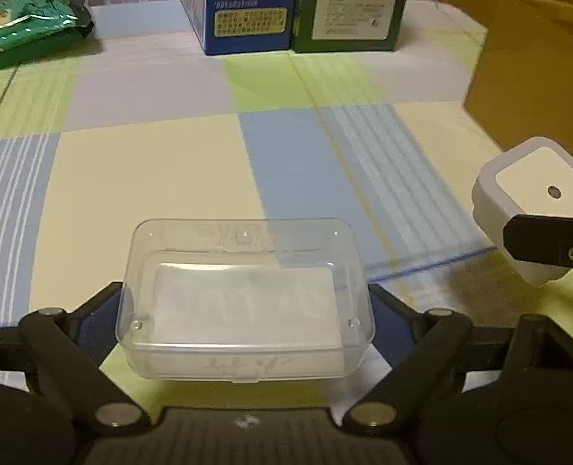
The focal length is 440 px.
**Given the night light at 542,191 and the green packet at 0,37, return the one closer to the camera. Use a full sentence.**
Checking the night light at 542,191 against the green packet at 0,37, the one with less depth is the night light.

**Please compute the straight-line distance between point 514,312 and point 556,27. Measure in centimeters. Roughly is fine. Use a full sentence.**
In the real scene, point 514,312 and point 556,27 are separated by 21 cm, point to point.

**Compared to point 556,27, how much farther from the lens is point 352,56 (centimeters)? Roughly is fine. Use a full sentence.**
The additional distance from the camera to point 352,56, beyond point 556,27, is 18 cm.

